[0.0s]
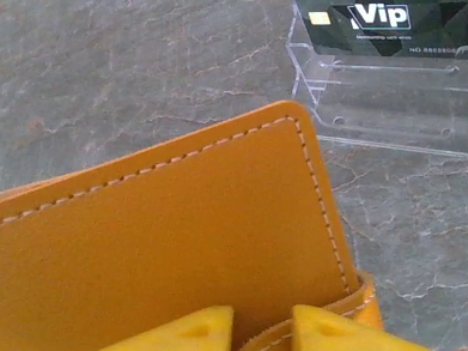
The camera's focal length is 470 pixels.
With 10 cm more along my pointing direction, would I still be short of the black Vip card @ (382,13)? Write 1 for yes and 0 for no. 1
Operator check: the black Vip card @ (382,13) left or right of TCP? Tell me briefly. Right for the black Vip card @ (382,13).
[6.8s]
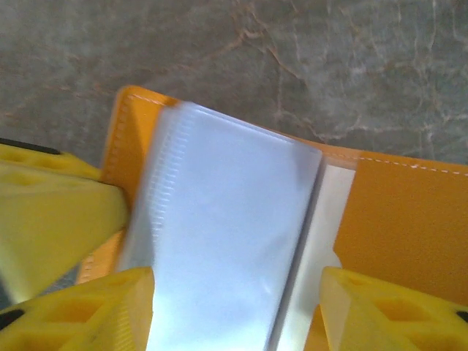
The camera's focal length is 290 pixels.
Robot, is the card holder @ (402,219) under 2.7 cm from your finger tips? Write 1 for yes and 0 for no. 0
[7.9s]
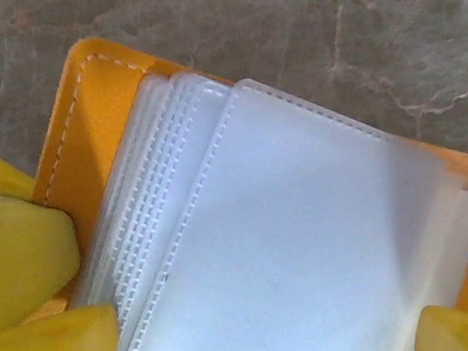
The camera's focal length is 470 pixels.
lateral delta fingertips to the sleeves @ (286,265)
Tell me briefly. Maybe 0.4 cm to the right.
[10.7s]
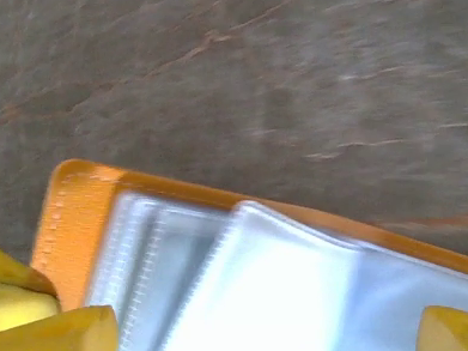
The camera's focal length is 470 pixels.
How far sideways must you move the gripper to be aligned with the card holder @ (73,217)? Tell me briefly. 4.9 cm to the left or so.
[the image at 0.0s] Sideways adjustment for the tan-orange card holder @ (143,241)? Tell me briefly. 2.3 cm to the left or so.
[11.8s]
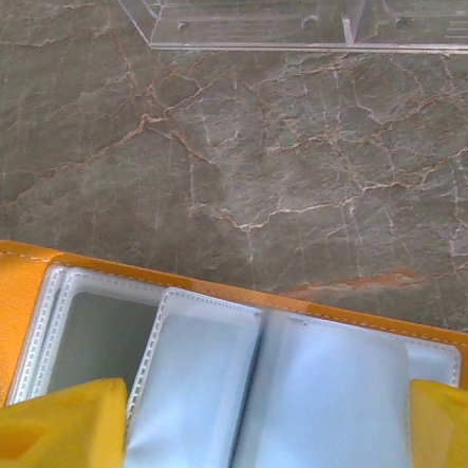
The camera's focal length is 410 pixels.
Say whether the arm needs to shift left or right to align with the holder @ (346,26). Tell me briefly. From what I can see, right.
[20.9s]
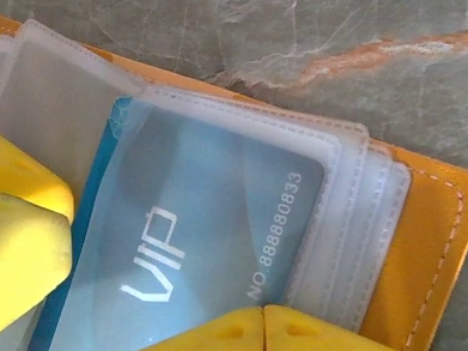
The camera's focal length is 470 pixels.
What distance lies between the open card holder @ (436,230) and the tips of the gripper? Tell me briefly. Looks like 3.8 cm.
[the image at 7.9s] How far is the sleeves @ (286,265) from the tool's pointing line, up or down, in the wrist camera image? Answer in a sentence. Nudge it 1.0 cm up.
